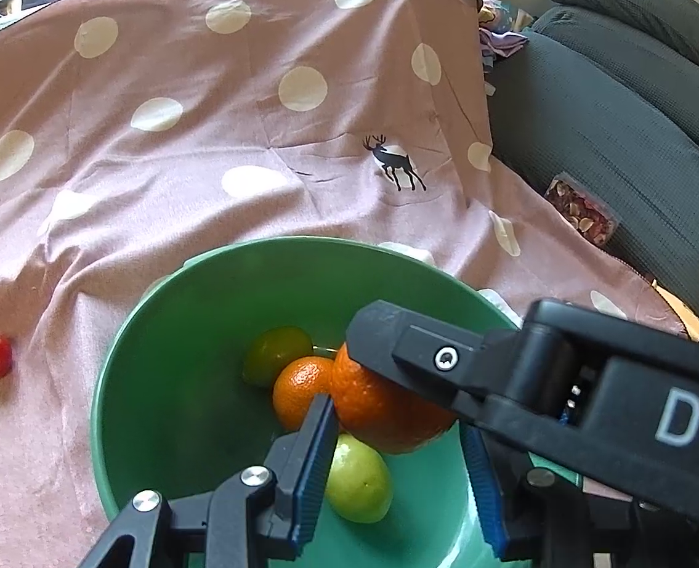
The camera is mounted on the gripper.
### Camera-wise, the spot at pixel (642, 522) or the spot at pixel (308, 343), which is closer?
spot at pixel (642, 522)

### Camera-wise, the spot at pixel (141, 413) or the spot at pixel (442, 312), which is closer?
spot at pixel (141, 413)

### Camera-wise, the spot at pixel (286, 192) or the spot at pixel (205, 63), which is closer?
spot at pixel (286, 192)

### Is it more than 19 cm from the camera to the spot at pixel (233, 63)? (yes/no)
Yes.

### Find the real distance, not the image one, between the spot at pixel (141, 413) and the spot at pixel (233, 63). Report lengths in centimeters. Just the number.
47.3

